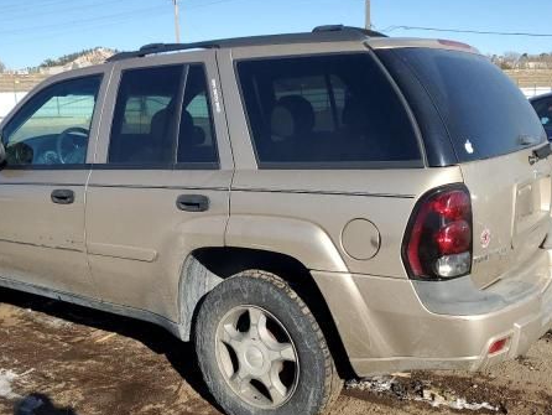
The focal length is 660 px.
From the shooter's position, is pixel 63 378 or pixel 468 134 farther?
pixel 63 378

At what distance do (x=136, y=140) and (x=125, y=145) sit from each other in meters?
0.09

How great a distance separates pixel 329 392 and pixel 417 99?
142 centimetres

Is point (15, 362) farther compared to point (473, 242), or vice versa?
point (15, 362)

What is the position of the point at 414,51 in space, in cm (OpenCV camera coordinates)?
(65, -74, 317)

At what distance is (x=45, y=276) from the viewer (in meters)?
4.34

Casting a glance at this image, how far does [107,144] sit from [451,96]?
202 cm

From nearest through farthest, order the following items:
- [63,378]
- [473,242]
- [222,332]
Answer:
[473,242] → [222,332] → [63,378]

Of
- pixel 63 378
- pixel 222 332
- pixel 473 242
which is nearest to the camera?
pixel 473 242

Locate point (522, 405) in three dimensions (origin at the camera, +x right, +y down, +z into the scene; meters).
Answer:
(1.34, 1.08, 3.62)

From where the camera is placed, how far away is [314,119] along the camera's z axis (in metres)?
3.25

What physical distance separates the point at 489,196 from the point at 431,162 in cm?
34

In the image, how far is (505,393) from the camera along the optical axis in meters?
3.77

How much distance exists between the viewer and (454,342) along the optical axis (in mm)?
2819

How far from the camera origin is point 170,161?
3.63 metres

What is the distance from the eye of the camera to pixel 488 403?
366 centimetres

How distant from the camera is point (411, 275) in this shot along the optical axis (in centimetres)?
282

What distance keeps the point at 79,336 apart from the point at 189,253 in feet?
6.13

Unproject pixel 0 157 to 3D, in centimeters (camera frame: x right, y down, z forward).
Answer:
(-184, -33, 435)

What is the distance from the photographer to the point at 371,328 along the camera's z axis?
2957 mm

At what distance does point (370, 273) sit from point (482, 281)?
1.74ft

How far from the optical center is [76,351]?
4576 millimetres

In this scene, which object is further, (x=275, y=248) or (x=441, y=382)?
(x=441, y=382)
